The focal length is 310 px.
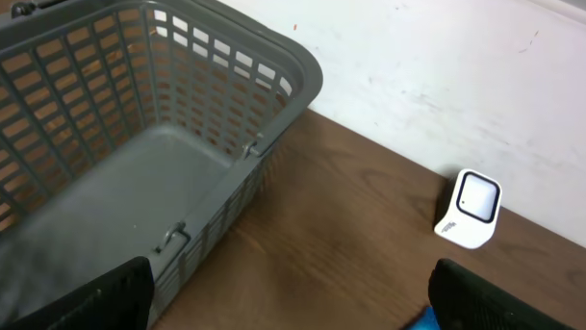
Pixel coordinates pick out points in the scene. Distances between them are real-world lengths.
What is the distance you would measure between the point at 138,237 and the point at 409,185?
20.32 inches

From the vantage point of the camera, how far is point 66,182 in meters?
0.46

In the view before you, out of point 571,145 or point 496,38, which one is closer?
point 496,38

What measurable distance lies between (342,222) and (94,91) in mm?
441

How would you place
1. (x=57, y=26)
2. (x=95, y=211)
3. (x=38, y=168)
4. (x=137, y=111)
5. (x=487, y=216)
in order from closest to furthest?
(x=57, y=26) < (x=38, y=168) < (x=95, y=211) < (x=137, y=111) < (x=487, y=216)

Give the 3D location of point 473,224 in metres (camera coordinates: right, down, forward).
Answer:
(0.320, 0.106, 0.553)

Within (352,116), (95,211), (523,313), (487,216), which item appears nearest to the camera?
(523,313)

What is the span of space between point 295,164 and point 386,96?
22.5 centimetres

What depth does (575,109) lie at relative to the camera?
19.44 inches

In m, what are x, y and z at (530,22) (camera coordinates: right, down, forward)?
(0.338, -0.203, 0.444)

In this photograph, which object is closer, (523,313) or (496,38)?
(523,313)

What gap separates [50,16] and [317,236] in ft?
1.52

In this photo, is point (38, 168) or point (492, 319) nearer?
point (492, 319)

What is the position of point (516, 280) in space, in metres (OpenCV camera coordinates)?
(0.412, 0.213, 0.575)

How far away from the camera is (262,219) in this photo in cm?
53.8

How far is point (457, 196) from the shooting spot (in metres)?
0.57

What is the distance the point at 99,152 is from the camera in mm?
486

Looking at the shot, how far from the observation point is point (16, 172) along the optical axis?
0.38 metres

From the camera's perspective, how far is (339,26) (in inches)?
22.51

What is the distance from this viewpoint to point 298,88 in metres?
0.35

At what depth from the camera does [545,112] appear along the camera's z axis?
516mm

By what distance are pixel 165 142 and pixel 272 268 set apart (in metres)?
0.29

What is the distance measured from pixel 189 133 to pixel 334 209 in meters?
0.30
